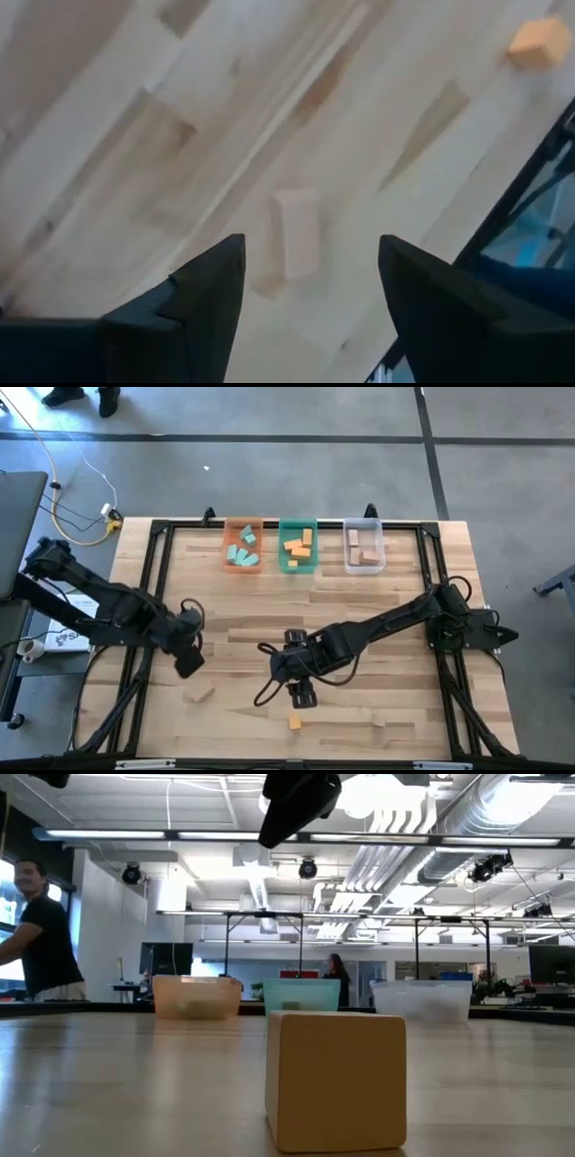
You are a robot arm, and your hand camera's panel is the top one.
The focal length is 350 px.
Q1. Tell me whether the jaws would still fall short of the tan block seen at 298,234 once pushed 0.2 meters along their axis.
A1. No.

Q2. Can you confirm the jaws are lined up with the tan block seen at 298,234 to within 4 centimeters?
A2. No.

